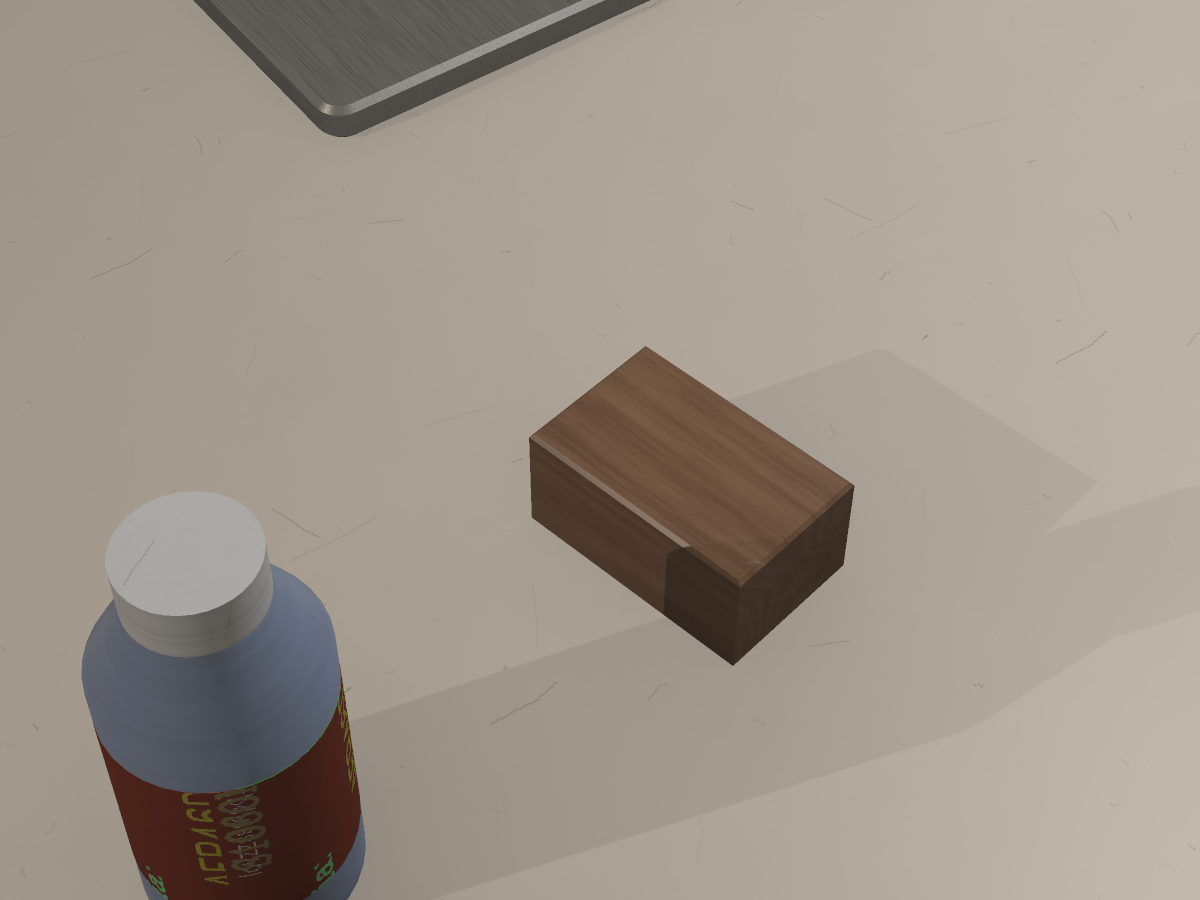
| camera depth of the block at (689, 503) | 51.8 cm |
| farther from camera (the bottle at (222, 711) vs the spot at (451, 642)) | the spot at (451, 642) |
| camera-to-spot at (508, 167) distance | 64.5 cm |
| depth to the spot at (130, 116) | 66.0 cm |
| front-most of the spot at (720, 443), the spot at (254, 620) | the spot at (254, 620) |
| the spot at (792, 494) camera range | 52.0 cm |
| the spot at (726, 85) observed depth | 67.0 cm |
| Euclidean the block at (689, 503)–the spot at (720, 443) | 2.1 cm |
